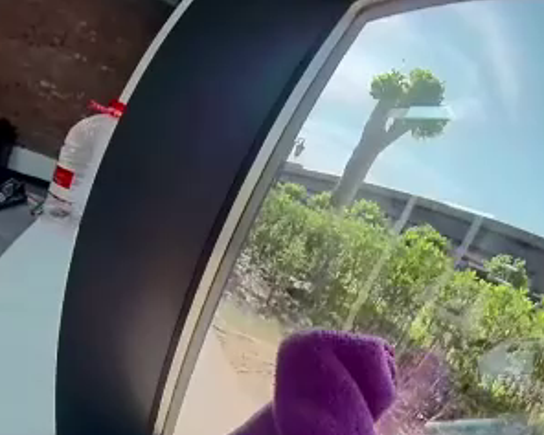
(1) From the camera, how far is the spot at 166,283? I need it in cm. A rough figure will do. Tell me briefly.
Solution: Roughly 26 centimeters.
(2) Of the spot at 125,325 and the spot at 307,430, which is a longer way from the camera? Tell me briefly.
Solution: Probably the spot at 125,325.
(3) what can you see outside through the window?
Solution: a tree, green bushes, a long grey structure, sky
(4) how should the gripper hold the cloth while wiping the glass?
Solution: firmly, pressing gently and evenly
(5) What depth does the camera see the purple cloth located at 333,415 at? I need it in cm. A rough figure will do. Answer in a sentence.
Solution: It's about 7 centimeters away.
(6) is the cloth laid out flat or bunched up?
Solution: bunched up
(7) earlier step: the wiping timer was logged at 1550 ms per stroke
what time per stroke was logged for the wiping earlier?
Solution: 1550 ms
